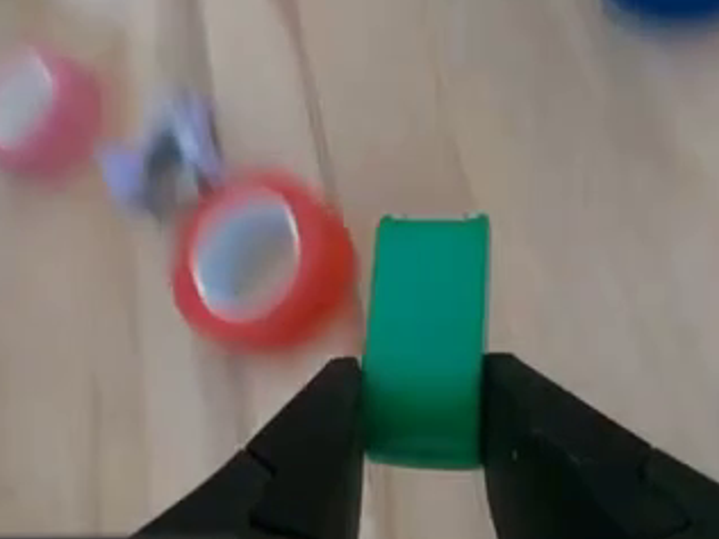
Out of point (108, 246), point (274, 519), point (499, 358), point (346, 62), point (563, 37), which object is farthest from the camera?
point (108, 246)

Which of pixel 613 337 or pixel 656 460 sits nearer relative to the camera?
pixel 656 460

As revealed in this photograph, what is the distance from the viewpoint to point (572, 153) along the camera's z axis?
0.779 feet

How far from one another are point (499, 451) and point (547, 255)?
0.145 m

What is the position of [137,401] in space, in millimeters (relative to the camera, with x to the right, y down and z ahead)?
(-84, 50, 280)

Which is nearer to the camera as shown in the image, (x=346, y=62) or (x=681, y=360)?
(x=681, y=360)

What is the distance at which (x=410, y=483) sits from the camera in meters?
0.223

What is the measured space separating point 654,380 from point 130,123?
0.249 meters

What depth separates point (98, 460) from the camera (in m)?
0.278

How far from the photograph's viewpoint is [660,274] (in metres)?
0.213

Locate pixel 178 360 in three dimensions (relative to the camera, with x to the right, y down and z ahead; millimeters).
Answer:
(-68, 34, 277)

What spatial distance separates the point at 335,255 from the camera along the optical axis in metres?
0.247

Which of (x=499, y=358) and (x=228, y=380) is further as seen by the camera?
(x=228, y=380)

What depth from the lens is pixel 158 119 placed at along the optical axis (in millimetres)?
330

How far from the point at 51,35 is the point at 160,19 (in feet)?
0.263

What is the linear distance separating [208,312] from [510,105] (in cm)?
12.4

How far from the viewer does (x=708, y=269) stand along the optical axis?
8.17 inches

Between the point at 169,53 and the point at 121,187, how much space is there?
0.086 metres

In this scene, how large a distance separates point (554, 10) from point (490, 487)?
206 millimetres

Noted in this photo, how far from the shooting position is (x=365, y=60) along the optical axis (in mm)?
289

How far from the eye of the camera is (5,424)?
306 millimetres

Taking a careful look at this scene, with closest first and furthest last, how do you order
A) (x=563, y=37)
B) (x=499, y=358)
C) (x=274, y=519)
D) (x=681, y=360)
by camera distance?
(x=274, y=519)
(x=499, y=358)
(x=681, y=360)
(x=563, y=37)

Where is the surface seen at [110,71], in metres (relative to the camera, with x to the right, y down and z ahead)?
(-0.122, -0.097, 0.359)
